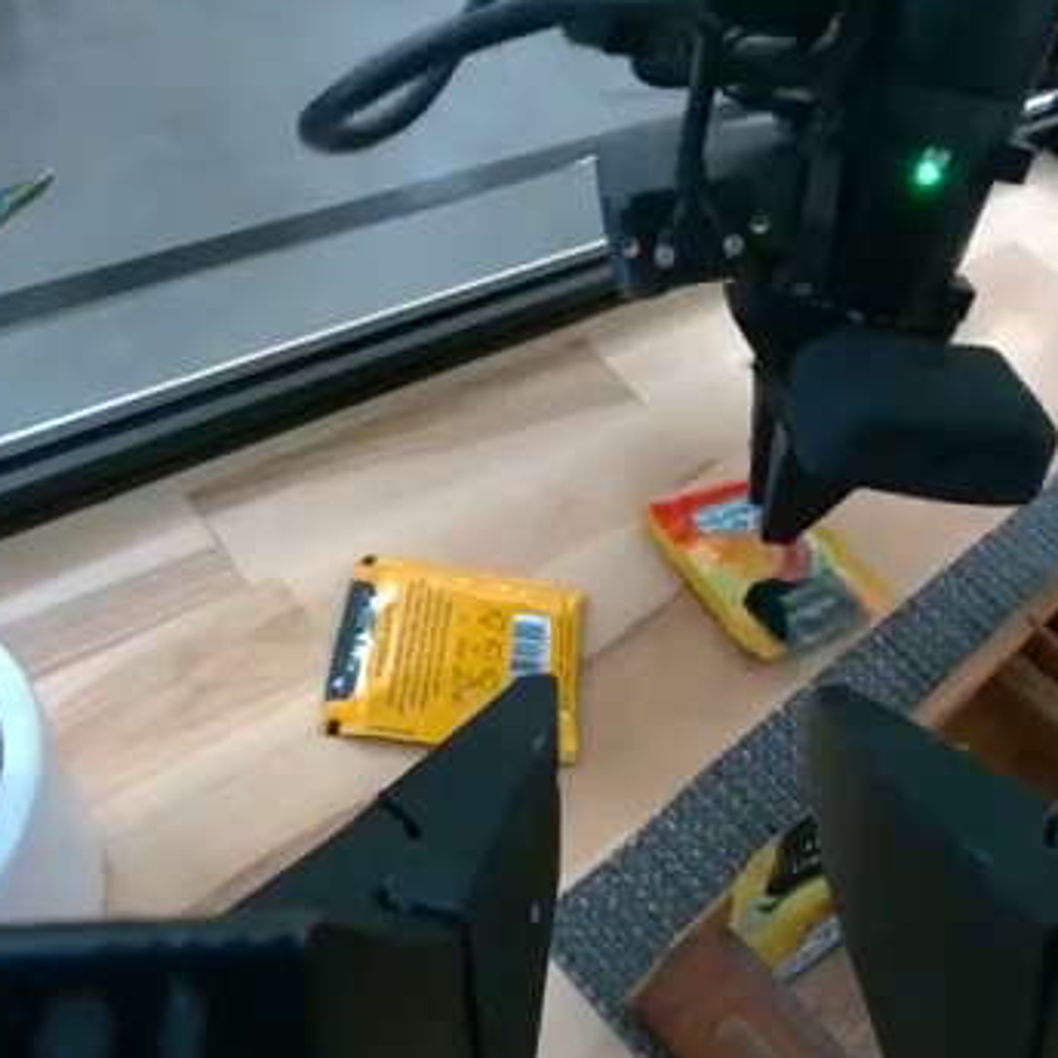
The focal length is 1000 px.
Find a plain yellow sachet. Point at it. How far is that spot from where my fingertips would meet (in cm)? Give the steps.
Where the fingertips would meet: at (700, 724), depth: about 11.0 cm
Plain yellow sachet: at (447, 653), depth: about 30.8 cm
Ahead = object depth - fingertip depth = 30.8 - 11.0 = 19.8 cm
Right of the fingertips: about -6.0 cm
Down from the fingertips: about 1.3 cm
Distance = sqrt(ahead^2 + right^2 + down^2) = sqrt(19.8^2 + (-6.0)^2 + 1.3^2) = 20.7 cm
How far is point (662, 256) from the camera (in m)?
0.272
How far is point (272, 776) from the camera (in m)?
0.278
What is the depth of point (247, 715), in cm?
28.7
